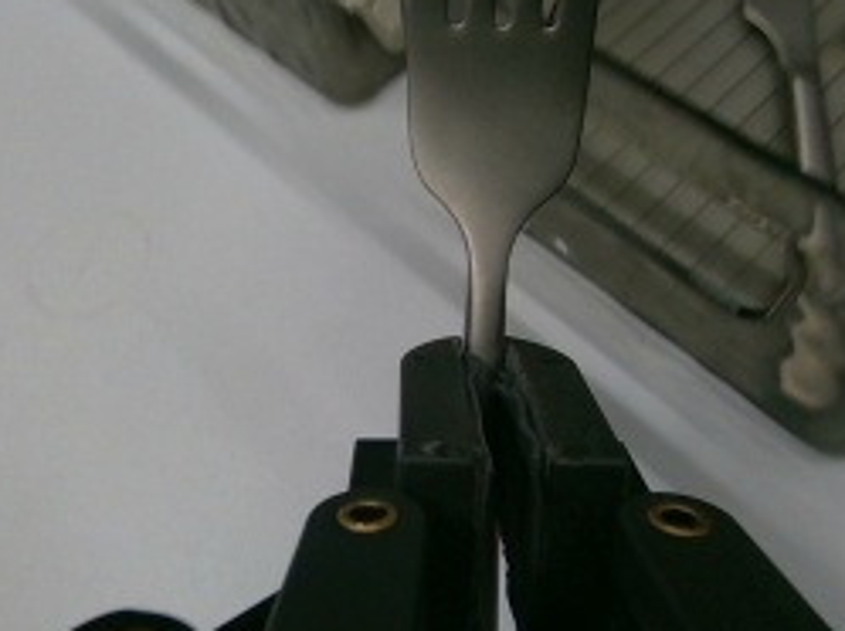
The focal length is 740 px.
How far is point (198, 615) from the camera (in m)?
0.179
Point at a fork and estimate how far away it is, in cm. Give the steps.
Location: (493, 72)
Endpoints: (413, 141), (575, 154)
Size in the image = sqrt((575 - 413)^2 + (154 - 141)^2) = 163 px
True size ≈ 2.3 cm
Depth = focal length * true size / size in the image = 740 * 2.3 / 163 = 10.4 cm
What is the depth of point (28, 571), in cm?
18.8
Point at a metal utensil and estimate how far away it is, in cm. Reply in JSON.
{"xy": [778, 11], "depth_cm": 23.8}
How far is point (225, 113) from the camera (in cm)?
24.8
